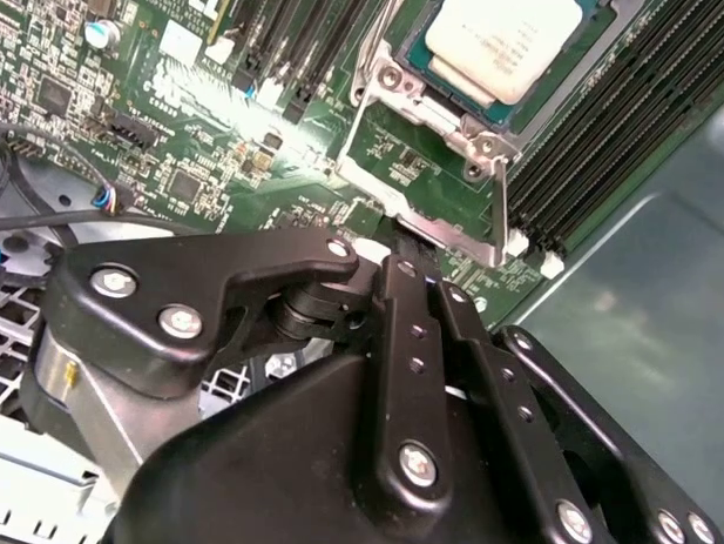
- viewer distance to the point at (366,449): 2.5 inches
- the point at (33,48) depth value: 6.9 inches
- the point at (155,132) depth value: 7.4 inches
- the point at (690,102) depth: 6.9 inches
